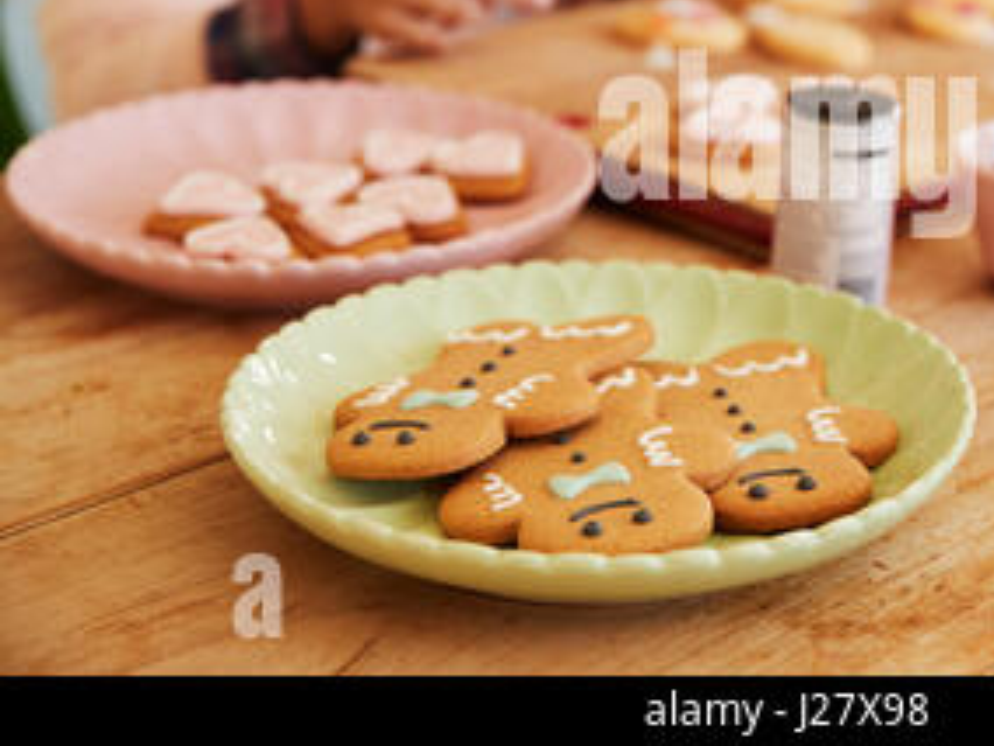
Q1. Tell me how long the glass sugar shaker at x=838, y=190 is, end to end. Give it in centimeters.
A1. 7.7 centimeters

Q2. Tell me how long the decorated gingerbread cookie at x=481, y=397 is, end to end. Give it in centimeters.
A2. 11.4 centimeters

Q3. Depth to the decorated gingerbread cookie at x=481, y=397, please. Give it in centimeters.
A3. 80.6 centimeters

